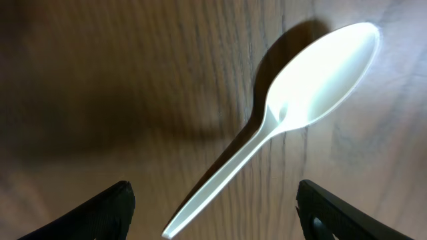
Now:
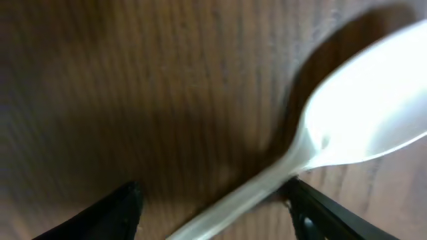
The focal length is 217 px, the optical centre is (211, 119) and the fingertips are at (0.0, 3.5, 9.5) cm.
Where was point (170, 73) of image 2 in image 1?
[151, 67]
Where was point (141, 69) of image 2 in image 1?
[129, 66]
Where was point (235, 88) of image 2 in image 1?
[198, 74]
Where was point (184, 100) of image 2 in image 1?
[163, 88]
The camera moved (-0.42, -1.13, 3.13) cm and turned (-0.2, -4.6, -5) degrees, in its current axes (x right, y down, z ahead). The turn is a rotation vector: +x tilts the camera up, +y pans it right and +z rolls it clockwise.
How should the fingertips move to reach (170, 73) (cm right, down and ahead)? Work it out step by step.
Match in image 1: (151, 67)
Lens distortion: small
With the camera's turn undone = (151, 67) rotated by (0.2, 4.6, 5) degrees = (174, 63)
Disparity in y = 63 - 73 = -10 px
Pixels from centre = 63 - 119 = -56 px
Depth = (focal length * move down - pixels from centre * move ahead) / disparity = (217 * (-1.13) - (-56) * 3.13) / (-10) = (-245.21 - (-175.28)) / (-10) = -69.93 / (-10) = 7.0 cm
Right of the camera = (x - centre x) * depth / focal length = (170 - 211) * 7.0 / 217 = -1.3 cm
Down from the camera = (y - centre y) * depth / focal length = (73 - 119) * 7.0 / 217 = -1.5 cm
Offset = (right, down, depth) - fingertips = (-1.3, -1.5, 7.0) - (0.0, 3.5, 9.5) = (-1.3, -5.0, -2.5) cm
Between the fingers? no
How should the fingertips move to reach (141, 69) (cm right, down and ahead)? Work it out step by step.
Match in image 1: (129, 66)
Lens distortion: small
With the camera's turn undone = (129, 66) rotated by (0.2, 4.6, 5) degrees = (153, 61)
Disparity in x = 153 - 141 = 12 px
Pixels from centre = 153 - 211 = -58 px
Depth = (focal length * move right - pixels from centre * move ahead) / disparity = (217 * (-0.42) - (-58) * 3.13) / 12 = (-91.14 - (-181.54)) / 12 = 90.4 / 12 = 7.5 cm
Right of the camera = (x - centre x) * depth / focal length = (141 - 211) * 7.5 / 217 = -2.4 cm
Down from the camera = (y - centre y) * depth / focal length = (69 - 119) * 7.5 / 217 = -1.7 cm
Offset = (right, down, depth) - fingertips = (-2.4, -1.7, 7.5) - (0.0, 3.5, 9.5) = (-2.4, -5.2, -2.0) cm
Between the fingers? no
